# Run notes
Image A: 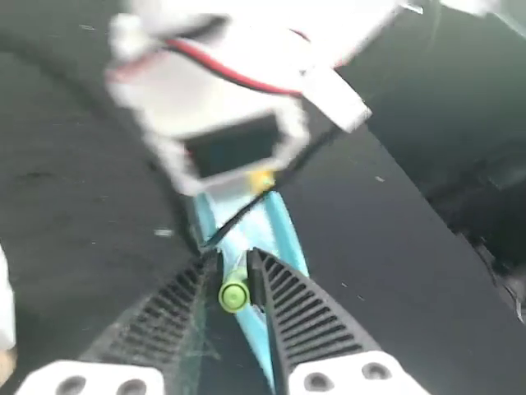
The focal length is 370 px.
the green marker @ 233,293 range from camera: 12.5 cm
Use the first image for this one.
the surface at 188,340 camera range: 8.7 cm
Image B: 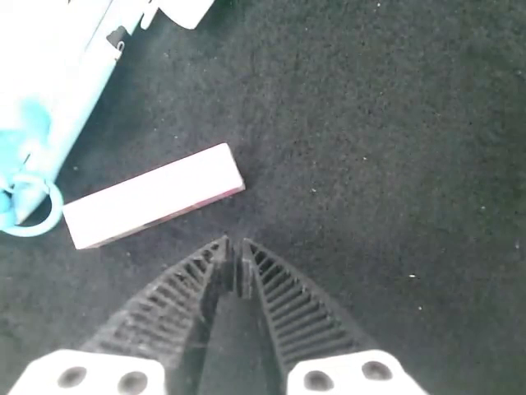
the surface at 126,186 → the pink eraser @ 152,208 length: 1.5 cm
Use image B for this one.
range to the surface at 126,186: 15.7 cm
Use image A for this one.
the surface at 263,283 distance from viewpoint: 11.4 cm
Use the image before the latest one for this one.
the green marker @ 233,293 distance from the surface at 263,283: 1.6 cm
